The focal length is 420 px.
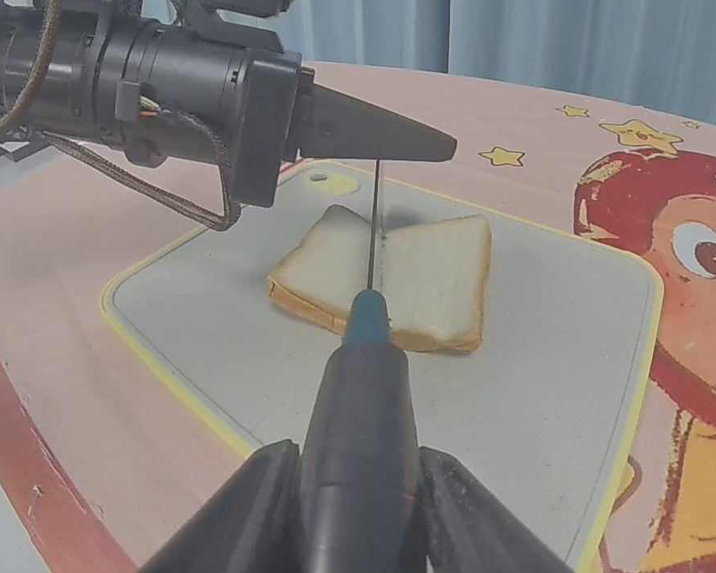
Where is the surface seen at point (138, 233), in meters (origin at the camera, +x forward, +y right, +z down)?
(0.267, -0.151, -0.034)

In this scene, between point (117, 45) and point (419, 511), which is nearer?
point (419, 511)

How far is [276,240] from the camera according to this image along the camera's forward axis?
0.812ft

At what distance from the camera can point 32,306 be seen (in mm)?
216

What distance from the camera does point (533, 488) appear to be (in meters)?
0.13

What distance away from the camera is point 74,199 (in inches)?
12.32

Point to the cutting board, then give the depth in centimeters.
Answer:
(554, 373), 16.7 centimeters

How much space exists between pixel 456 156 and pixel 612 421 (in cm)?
23.9

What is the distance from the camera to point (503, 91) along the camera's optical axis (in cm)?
45.2

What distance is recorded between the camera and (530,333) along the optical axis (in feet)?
0.60

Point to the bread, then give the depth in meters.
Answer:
[426, 276], 0.193 meters

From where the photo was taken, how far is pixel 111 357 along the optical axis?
18.8cm

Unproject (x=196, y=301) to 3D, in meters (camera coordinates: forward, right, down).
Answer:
(0.212, -0.084, 0.009)

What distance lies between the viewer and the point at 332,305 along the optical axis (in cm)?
18.8

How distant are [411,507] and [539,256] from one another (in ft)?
0.60

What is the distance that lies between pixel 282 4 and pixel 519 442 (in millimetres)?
189

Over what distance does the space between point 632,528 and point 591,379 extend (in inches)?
2.42

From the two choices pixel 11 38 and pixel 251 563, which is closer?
pixel 251 563

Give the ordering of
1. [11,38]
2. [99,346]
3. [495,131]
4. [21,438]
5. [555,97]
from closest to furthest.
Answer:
[11,38] → [21,438] → [99,346] → [495,131] → [555,97]
